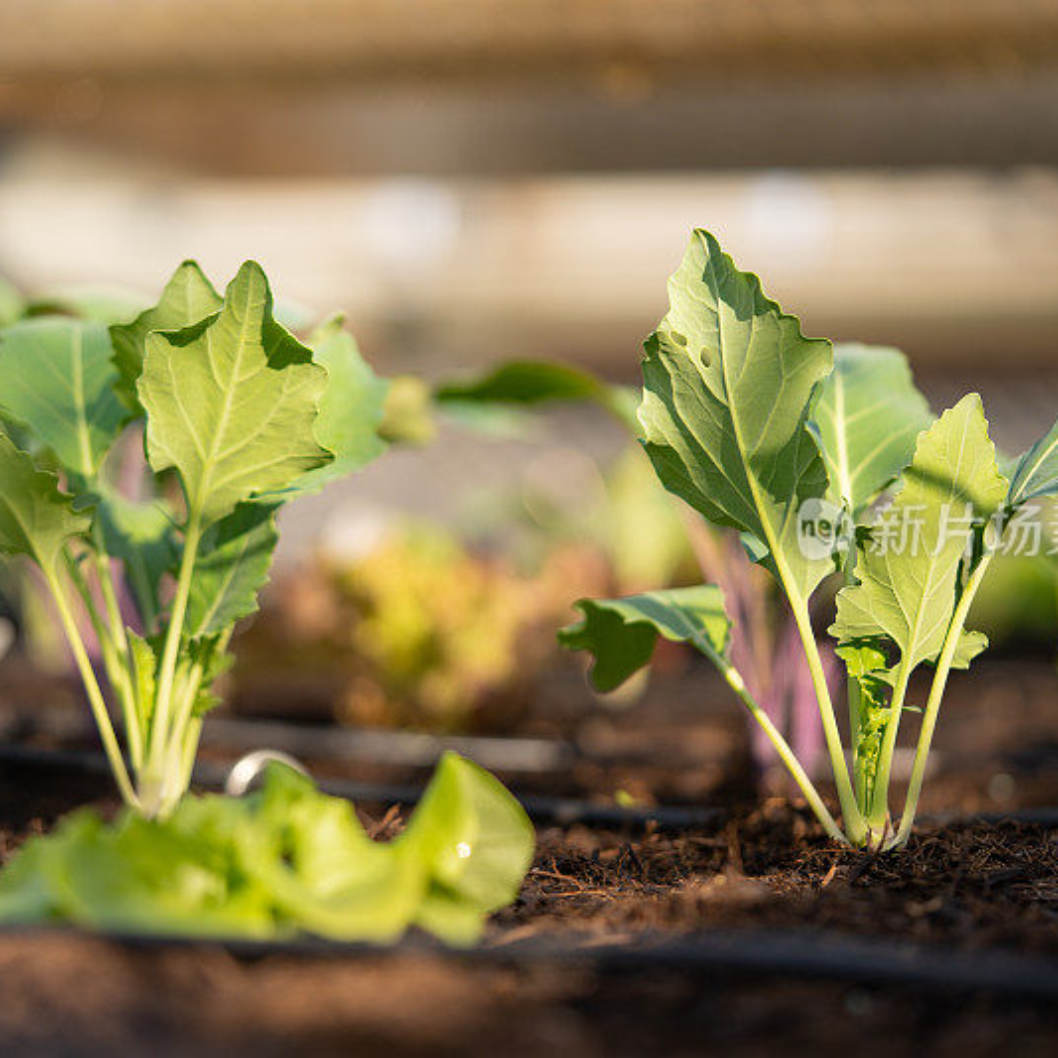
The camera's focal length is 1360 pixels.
Input: Can I get the width of the broad green leaf at pixel [735, 409]? A rough figure will do.
Output: 43 mm
Input: How far does the camera sit from the broad green leaf at pixel [735, 409]? A rough figure will do.
Output: 306 mm
Input: What does the broad green leaf at pixel [735, 409] measure lengthwise? A rough figure will do.
Output: 84 mm
